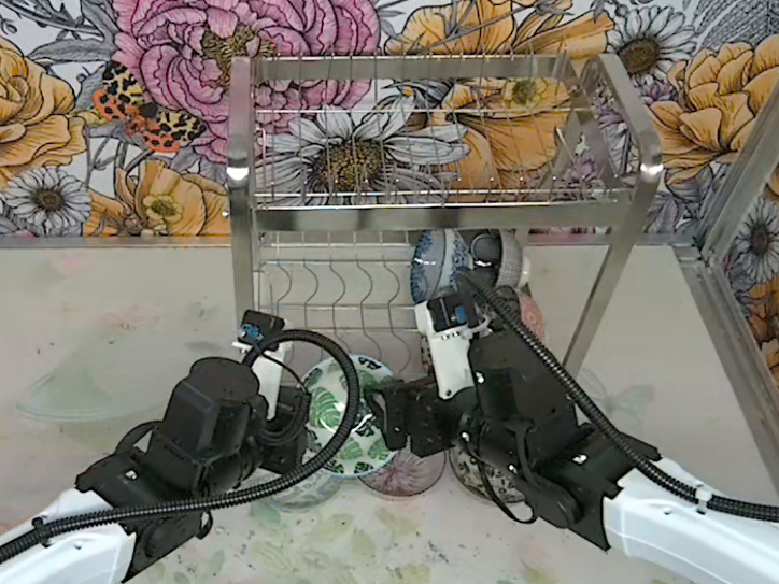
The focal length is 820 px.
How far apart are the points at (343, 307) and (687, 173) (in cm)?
54.9
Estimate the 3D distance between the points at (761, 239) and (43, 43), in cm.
101.7
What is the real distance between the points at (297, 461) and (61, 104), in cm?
61.9
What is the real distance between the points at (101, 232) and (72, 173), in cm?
11.9
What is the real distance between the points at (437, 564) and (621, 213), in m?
0.429
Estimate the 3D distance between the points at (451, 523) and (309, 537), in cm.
16.8
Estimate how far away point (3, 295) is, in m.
1.162
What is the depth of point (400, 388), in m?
0.750
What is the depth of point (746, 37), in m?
1.029
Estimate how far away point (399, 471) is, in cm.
97.5
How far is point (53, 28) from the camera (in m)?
1.000
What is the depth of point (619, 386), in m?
1.071
